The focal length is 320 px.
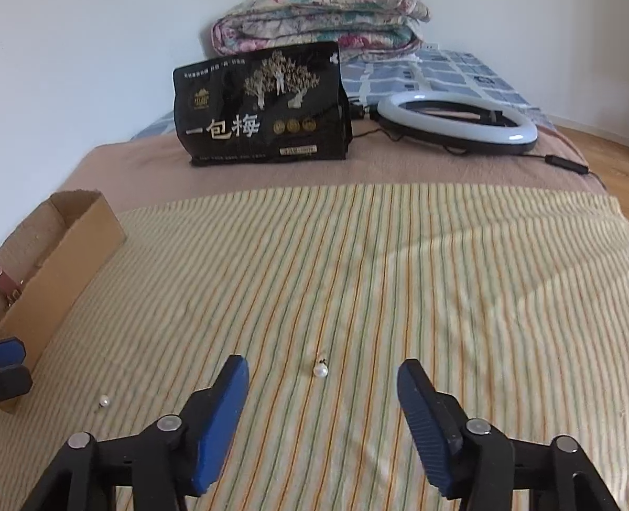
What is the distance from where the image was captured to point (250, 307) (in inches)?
9.23

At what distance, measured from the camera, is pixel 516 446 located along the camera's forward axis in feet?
0.204

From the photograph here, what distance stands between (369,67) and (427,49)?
0.592 m

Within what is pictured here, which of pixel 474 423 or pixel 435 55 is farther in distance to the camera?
pixel 435 55

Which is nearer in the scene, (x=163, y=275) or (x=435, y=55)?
(x=163, y=275)

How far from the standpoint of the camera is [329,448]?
0.155 m

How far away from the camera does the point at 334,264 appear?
0.832ft

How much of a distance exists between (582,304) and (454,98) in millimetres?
467

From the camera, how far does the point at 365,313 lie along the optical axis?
0.709 ft

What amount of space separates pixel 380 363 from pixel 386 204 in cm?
16.4

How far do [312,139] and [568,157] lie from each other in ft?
1.259

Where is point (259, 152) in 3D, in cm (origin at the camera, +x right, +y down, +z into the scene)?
(-7.2, -13.5, 40.4)

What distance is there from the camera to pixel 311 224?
11.61 inches

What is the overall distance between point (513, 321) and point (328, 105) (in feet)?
0.977

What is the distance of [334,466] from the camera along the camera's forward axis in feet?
0.482

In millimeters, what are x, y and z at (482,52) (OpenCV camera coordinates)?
(787, -985, 1161)

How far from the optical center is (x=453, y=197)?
296 mm

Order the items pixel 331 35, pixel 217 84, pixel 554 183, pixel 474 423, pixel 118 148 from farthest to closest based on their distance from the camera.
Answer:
pixel 331 35
pixel 118 148
pixel 217 84
pixel 554 183
pixel 474 423

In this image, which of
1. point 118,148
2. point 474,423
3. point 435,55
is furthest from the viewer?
point 435,55

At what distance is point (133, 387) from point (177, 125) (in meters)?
0.357

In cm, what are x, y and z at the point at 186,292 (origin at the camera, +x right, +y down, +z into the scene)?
(-10.8, 3.0, 25.6)

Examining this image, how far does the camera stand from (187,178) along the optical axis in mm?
419

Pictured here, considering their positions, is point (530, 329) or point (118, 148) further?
point (118, 148)
